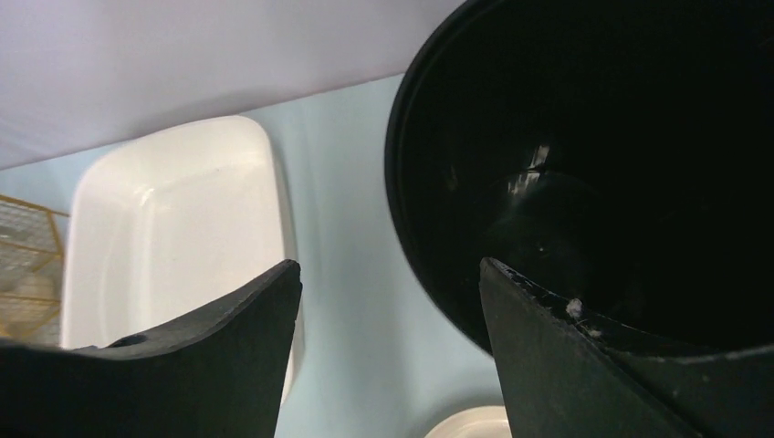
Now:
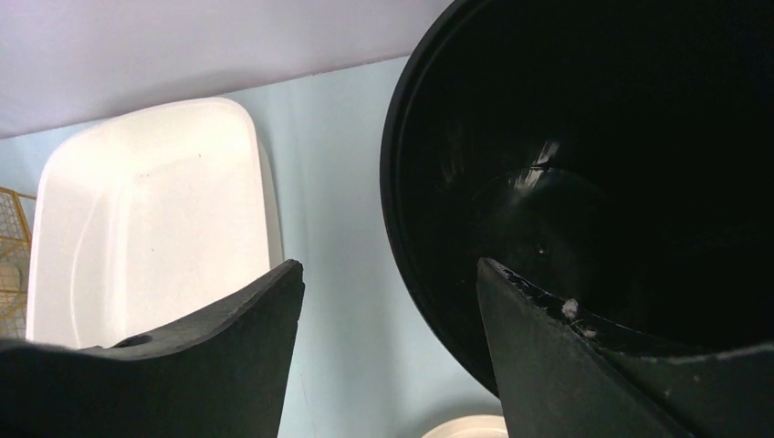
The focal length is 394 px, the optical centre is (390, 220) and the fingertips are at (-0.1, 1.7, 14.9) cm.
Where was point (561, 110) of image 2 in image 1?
[550, 114]
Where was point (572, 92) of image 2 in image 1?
[559, 97]
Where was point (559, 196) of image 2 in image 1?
[552, 194]
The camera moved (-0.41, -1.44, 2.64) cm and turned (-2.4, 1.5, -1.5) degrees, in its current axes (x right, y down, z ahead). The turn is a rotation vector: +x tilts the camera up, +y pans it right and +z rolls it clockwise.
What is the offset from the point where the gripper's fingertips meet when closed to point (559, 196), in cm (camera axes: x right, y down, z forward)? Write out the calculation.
Match in image 1: (552, 194)
Lens distortion: small
Without the rotation = (552, 194) rotated by (2.4, -1.5, 1.5) degrees = (541, 182)
Shift in x = 541 - 559 = -18 px
Pixels from centre = 541 - 390 = 151 px
Depth = (focal length · move right - pixels from centre · move ahead) / shift = (394 · (-0.41) - 151 · 2.64) / (-18) = (-161.54 - 398.64) / (-18) = -560.18 / (-18) = 31.1 cm
Right of the camera = (x - centre x) · depth / focal length = (559 - 390) · 31.1 / 394 = 13.3 cm
Down from the camera = (y - centre y) · depth / focal length = (196 - 220) · 31.1 / 394 = -1.9 cm
From the fingertips = (right, down, depth) - fingertips = (13.3, -1.9, 31.1) - (-0.1, 1.7, 14.9) = (13.4, -3.6, 16.2) cm
Would closing now pinch that exact spot? no
